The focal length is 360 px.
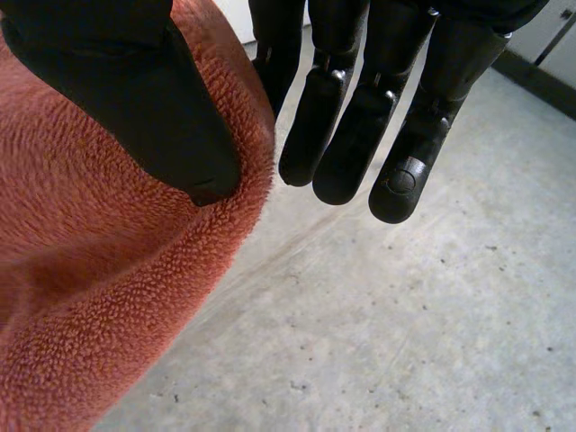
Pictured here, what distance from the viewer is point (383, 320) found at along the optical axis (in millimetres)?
618

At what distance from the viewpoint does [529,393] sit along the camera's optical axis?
591 millimetres

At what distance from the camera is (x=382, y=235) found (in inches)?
28.49

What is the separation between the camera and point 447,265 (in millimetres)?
712

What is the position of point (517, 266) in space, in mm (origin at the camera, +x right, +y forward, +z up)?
(492, 742, -114)

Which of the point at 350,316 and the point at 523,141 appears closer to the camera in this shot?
the point at 350,316

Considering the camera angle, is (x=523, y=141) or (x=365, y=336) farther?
(x=523, y=141)

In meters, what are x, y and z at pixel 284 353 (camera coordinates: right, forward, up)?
(0.000, 0.557, -0.221)

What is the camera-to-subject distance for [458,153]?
91.8cm

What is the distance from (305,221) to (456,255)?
0.323m

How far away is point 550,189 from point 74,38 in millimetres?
1107

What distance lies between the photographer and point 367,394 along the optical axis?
54.3 cm

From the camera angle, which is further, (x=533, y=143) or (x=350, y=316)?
(x=533, y=143)

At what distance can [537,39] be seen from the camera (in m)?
1.081

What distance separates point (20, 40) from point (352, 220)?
697 millimetres

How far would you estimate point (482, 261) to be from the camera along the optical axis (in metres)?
0.733

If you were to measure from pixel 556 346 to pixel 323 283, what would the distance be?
45.1 cm

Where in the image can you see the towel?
[98,270]
